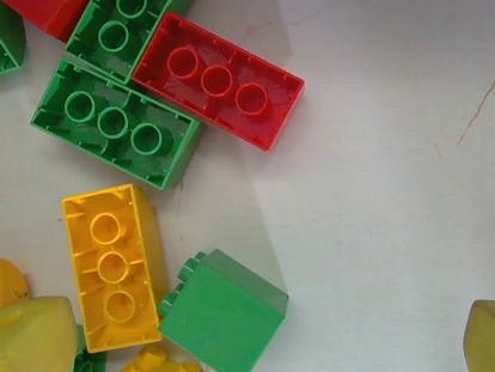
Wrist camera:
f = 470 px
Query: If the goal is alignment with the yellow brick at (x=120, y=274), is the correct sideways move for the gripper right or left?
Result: left
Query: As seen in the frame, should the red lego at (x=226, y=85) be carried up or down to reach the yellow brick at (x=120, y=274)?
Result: down
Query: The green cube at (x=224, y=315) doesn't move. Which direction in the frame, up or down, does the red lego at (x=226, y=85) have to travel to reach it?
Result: down
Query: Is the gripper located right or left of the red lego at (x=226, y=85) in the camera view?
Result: right
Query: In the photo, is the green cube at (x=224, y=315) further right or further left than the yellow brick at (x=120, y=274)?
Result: right
